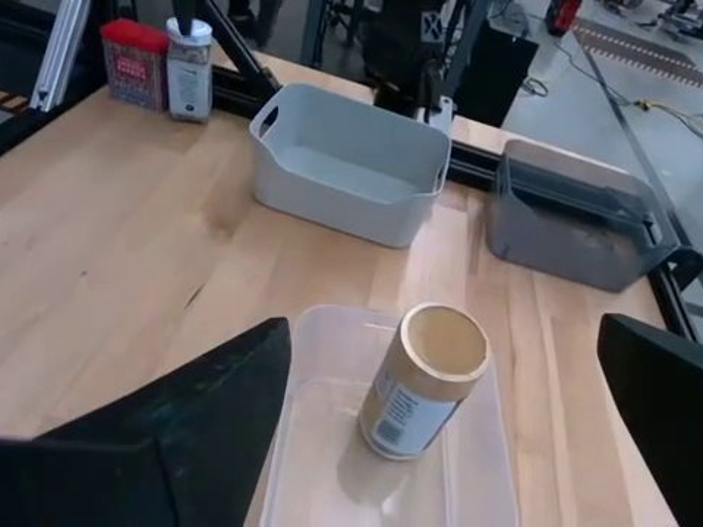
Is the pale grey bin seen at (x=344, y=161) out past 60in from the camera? no
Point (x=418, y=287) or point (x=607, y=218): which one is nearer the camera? point (x=418, y=287)
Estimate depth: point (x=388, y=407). about 11.9in
